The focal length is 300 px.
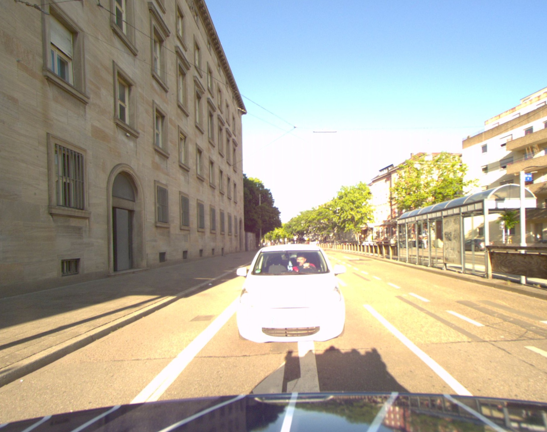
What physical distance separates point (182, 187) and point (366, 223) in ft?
176

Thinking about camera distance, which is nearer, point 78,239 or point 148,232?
point 78,239

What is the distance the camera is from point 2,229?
26.3 feet

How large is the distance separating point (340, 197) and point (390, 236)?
658 inches

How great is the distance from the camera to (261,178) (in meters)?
63.4

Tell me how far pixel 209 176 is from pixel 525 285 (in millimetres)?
23037

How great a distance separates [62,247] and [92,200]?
2202 millimetres

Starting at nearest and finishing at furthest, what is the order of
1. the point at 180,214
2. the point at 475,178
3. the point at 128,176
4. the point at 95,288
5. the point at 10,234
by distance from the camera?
the point at 10,234
the point at 95,288
the point at 128,176
the point at 180,214
the point at 475,178

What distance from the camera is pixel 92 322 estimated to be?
6.19m

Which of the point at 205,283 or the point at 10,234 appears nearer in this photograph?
the point at 10,234

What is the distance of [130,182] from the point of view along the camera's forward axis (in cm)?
1433

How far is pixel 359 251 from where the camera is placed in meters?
28.5

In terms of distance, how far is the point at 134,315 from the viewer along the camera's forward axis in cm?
679

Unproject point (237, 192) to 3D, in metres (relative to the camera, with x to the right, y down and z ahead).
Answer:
(-4.33, -2.74, 37.95)

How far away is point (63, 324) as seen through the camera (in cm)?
609

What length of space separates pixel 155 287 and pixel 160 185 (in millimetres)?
7696

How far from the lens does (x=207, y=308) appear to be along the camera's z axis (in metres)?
7.64

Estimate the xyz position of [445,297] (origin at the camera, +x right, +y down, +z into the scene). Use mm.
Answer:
(4656, 2200, 7447)

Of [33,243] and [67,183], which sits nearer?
[33,243]

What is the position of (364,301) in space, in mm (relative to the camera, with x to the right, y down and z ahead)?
(2450, 2284, 7567)

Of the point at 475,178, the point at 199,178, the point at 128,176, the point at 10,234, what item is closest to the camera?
the point at 10,234

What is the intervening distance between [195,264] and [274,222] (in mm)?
43878

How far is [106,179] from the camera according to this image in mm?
12374
